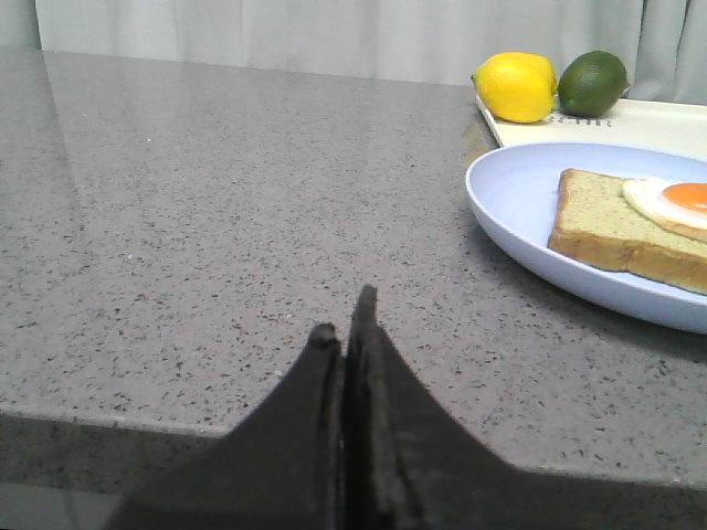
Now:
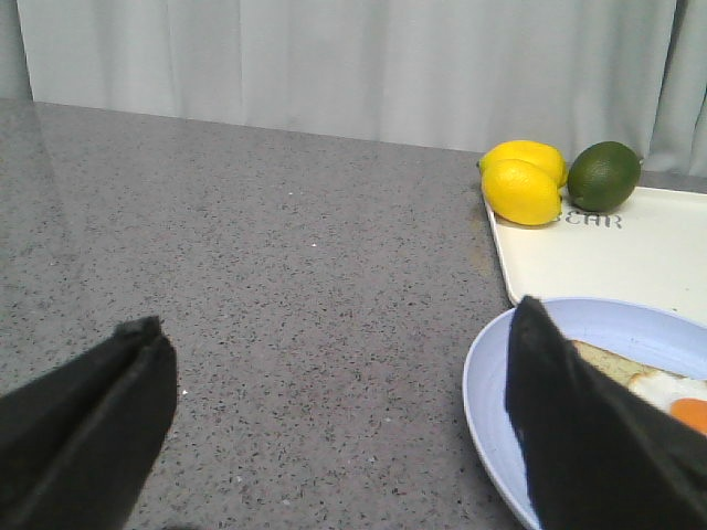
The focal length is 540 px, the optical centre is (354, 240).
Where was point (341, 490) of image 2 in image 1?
[354, 262]
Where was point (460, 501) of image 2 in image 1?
[466, 270]
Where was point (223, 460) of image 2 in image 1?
[240, 245]
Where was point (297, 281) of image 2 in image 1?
[303, 152]
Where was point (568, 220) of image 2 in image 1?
[560, 122]
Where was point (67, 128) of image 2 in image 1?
[76, 68]
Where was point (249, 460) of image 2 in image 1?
[264, 246]
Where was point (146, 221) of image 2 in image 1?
[155, 118]
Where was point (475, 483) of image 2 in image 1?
[481, 259]
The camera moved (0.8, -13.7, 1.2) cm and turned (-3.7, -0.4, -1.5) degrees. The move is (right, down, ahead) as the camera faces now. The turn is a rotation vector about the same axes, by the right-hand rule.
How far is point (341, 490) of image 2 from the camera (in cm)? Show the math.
In image 1: (354, 262)
Lens distortion: small
Without the rotation = (354, 262) rotated by (3.7, 0.4, 1.5) degrees = (358, 227)
Shift in y = 227 - 490 = -263 px
Pixels from centre = 227 - 240 = -13 px
Depth = (focal length * move down - pixels from centre * move ahead) / shift = (540 * (-13.7) - (-13) * 1.2) / (-263) = (-7398 - (-15.6)) / (-263) = -7382.4 / (-263) = 28.1 cm
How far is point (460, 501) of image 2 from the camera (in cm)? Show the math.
In image 1: (466, 270)
Lens distortion: small
Without the rotation = (466, 270) rotated by (3.7, 0.4, 1.5) degrees = (469, 238)
Shift in y = 238 - 501 = -263 px
Pixels from centre = 238 - 240 = -2 px
Depth = (focal length * move down - pixels from centre * move ahead) / shift = (540 * (-13.7) - (-2) * 1.2) / (-263) = (-7398 - (-2.4)) / (-263) = -7395.6 / (-263) = 28.1 cm
